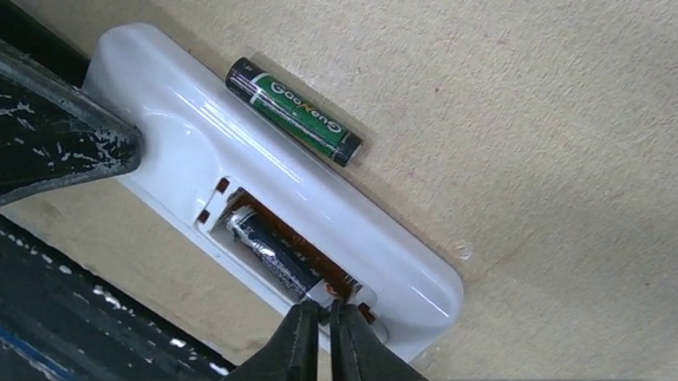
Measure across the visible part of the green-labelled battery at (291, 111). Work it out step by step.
Physical span ≈ 4.2 cm
Endpoints: (231, 70), (353, 154)
Apparent span = √((353 − 231)² + (154 − 70)²) = 148 px
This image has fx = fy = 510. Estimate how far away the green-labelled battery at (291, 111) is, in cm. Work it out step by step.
Distance from the camera = focal length × physical span / apparent span = 510 × 4.2 / 148 = 14.5 cm
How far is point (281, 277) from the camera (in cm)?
15.4
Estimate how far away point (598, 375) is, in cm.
15.6
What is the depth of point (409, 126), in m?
0.144
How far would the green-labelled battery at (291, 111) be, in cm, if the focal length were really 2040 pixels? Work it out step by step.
Distance from the camera = focal length × physical span / apparent span = 2040 × 4.2 / 148 = 57.9 cm
